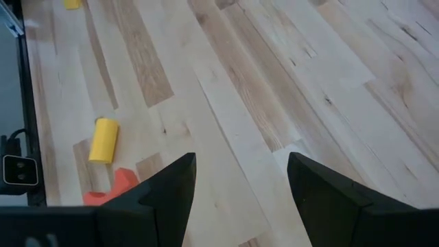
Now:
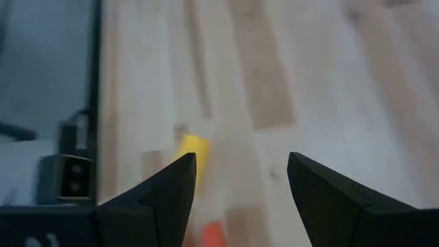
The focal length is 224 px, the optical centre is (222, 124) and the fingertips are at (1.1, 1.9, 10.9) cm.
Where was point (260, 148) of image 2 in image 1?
[153, 117]
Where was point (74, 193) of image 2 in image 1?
[22, 181]
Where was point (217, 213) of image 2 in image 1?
[131, 167]
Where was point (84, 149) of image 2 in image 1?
[29, 155]
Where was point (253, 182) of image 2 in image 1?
[152, 140]
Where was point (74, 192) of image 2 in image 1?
[21, 180]
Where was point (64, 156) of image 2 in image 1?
[9, 156]
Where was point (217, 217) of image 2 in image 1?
[130, 168]
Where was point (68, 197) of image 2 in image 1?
[16, 183]
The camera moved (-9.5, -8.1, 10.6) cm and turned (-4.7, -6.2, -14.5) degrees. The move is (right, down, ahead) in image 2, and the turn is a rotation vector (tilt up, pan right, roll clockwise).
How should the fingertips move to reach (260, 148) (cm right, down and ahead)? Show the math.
In image 1: (153, 117)
Lens distortion: small
With the camera's turn undone = (153, 117) rotated by (4.7, 6.2, 14.5) degrees = (184, 85)
Parallax in x = 184 - 260 = -76 px
Pixels from centre = 184 - 222 = -38 px
Depth = (focal length × move right - pixels from centre × move ahead) / parallax = (224 × (-9.5) - (-38) × 10.6) / (-76) = (-2128 - (-402.8)) / (-76) = -1725.2 / (-76) = 22.7 cm
Right of the camera = (x - centre x) × depth / focal length = (260 - 222) × 22.7 / 224 = 3.9 cm
Down from the camera = (y - centre y) × depth / focal length = (148 - 124) × 22.7 / 224 = 2.4 cm
Offset = (right, down, depth) - fingertips = (3.9, 2.4, 22.7) - (1.1, 1.9, 10.9) = (2.8, 0.5, 11.8) cm
Between the fingers? no
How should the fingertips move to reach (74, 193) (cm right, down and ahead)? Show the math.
In image 1: (22, 181)
Lens distortion: small
With the camera's turn undone = (22, 181) rotated by (4.7, 6.2, 14.5) degrees = (58, 114)
Parallax in y = 114 - 193 = -79 px
Pixels from centre = 114 - 124 = -10 px
Depth = (focal length × move down - pixels from centre × move ahead) / parallax = (224 × (-8.1) - (-10) × 10.6) / (-79) = (-1814.4 - (-106)) / (-79) = -1708.4 / (-79) = 21.6 cm
Right of the camera ≈ -14.5 cm
Down from the camera ≈ 6.7 cm
Offset = (right, down, depth) - fingertips = (-14.5, 6.7, 21.6) - (1.1, 1.9, 10.9) = (-15.6, 4.8, 10.7) cm
Between the fingers? no
